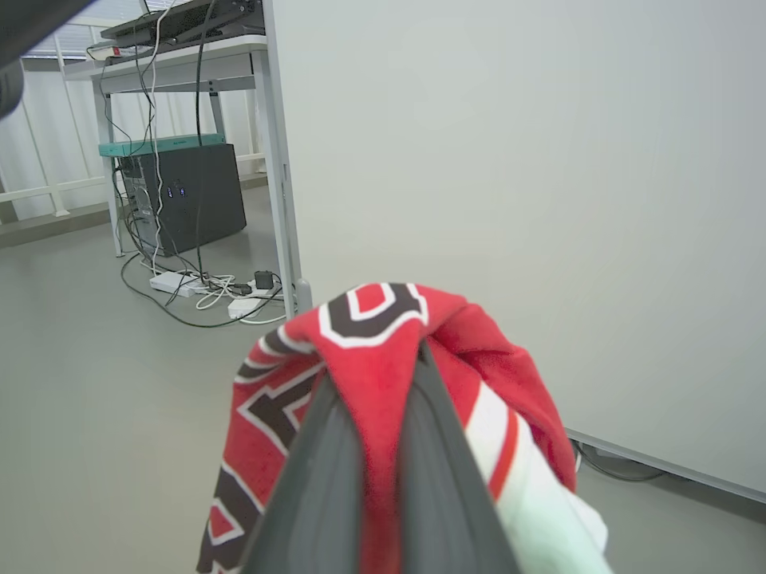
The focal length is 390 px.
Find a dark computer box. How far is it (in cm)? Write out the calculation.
Pixel: (201, 192)
Edges: (131, 207), (240, 183)
Span in the image = √((240 - 131)² + (207 - 183)²) = 112 px
True span ≈ 58.3 cm
Depth = focal length × true span / span in the image = 390 × 58.3 / 112 = 203.0 cm
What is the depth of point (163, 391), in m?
0.95
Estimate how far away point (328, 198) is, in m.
0.81
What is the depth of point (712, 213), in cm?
47.8
